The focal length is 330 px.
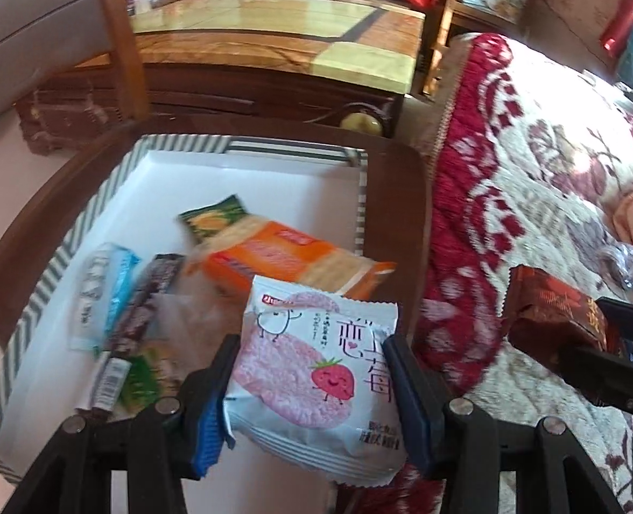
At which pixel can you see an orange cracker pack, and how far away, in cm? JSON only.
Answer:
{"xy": [285, 258], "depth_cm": 18.8}

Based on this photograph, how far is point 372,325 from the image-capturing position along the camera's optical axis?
0.408 feet

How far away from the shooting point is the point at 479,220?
30.7 centimetres

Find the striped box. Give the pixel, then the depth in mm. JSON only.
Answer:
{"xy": [48, 284], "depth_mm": 188}

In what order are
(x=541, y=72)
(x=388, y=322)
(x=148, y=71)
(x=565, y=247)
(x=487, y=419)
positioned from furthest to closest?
1. (x=148, y=71)
2. (x=541, y=72)
3. (x=565, y=247)
4. (x=388, y=322)
5. (x=487, y=419)

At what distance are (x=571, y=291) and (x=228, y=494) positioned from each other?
0.204 m

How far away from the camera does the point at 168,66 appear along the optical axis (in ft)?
1.815

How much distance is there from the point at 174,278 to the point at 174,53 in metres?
0.538

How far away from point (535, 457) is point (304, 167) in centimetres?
28.5

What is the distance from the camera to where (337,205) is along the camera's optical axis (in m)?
0.284

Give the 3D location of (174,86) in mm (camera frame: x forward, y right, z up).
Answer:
(608, -312, 376)

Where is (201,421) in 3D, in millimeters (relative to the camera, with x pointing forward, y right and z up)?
(73, -29, -42)

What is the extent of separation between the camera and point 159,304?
19.5cm

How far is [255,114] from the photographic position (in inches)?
24.68

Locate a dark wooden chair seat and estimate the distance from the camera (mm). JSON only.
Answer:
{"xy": [398, 177], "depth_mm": 321}

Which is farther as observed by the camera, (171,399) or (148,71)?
(148,71)

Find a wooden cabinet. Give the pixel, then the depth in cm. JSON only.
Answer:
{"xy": [274, 26], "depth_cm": 61.1}

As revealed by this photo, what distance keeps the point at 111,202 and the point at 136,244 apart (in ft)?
0.181

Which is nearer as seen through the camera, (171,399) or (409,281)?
(171,399)

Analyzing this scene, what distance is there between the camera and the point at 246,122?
36.5 centimetres

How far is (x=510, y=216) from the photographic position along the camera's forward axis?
1.030ft
